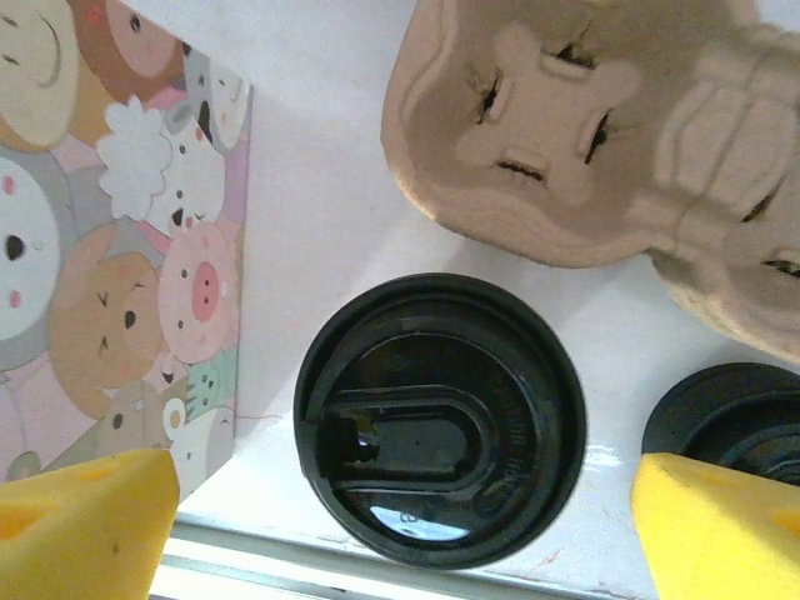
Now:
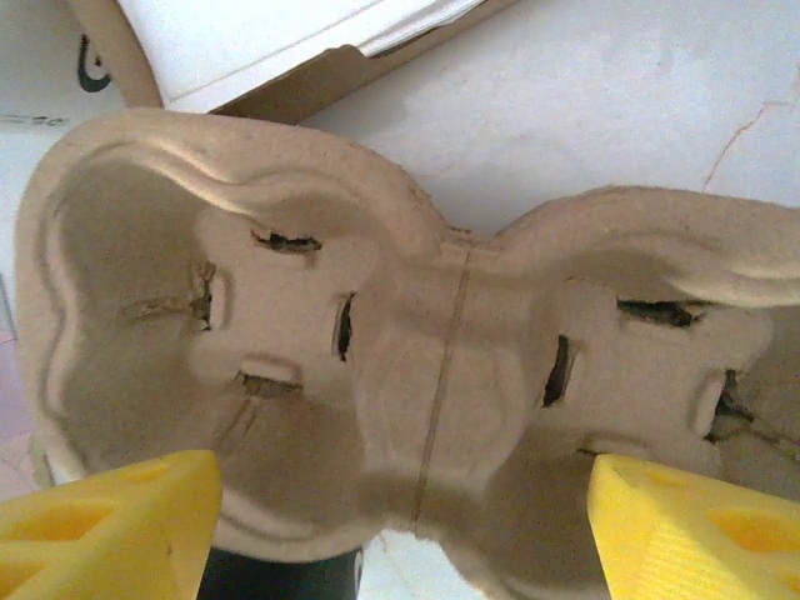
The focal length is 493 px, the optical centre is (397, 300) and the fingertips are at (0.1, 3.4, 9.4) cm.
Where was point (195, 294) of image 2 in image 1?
[488, 85]
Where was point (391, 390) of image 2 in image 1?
[694, 127]
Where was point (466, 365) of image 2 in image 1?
[759, 113]
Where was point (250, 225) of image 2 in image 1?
[542, 42]
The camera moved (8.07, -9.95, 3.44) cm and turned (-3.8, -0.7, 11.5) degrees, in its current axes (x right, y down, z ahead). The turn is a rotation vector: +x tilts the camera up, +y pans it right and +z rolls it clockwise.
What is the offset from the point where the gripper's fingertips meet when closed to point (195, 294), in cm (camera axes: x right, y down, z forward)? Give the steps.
Match in image 1: (488, 85)
Lens distortion: small
Without the rotation = (488, 85) rotated by (3.8, 0.7, -11.5) degrees = (448, 29)
Shift in y = 29 − 294 = -265 px
Pixels from centre = 29 − 300 = -271 px
Depth = (focal length × move down − pixels from centre × move ahead) / shift = (493 × (-9.95) − (-271) × 3.44) / (-265) = (-4905.35 − (-932.24)) / (-265) = -3973.11 / (-265) = 15.0 cm
Right of the camera = (x − centre x) × depth / focal length = (195 − 397) × 15.0 / 493 = -6.1 cm
Down from the camera = (y − centre y) × depth / focal length = (294 − 300) × 15.0 / 493 = -0.2 cm
Offset = (right, down, depth) − fingertips = (-6.1, -0.2, 15.0) − (0.1, 3.4, 9.4) = (-6.2, -3.6, 5.6) cm
Between the fingers? no
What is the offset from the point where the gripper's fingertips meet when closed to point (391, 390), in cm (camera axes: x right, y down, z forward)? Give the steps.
Match in image 1: (694, 127)
Lens distortion: small
Without the rotation = (694, 127) rotated by (3.8, 0.7, -11.5) degrees = (666, 29)
Shift in y = 29 − 390 = -361 px
Pixels from centre = 29 − 300 = -271 px
Depth = (focal length × move down − pixels from centre × move ahead) / shift = (493 × (-9.95) − (-271) × 3.44) / (-361) = (-4905.35 − (-932.24)) / (-361) = -3973.11 / (-361) = 11.0 cm
Right of the camera = (x − centre x) × depth / focal length = (391 − 397) × 11.0 / 493 = -0.1 cm
Down from the camera = (y − centre y) × depth / focal length = (390 − 300) × 11.0 / 493 = 2.0 cm
Offset = (right, down, depth) − fingertips = (-0.1, 2.0, 11.0) − (0.1, 3.4, 9.4) = (-0.2, -1.4, 1.6) cm
Between the fingers? no
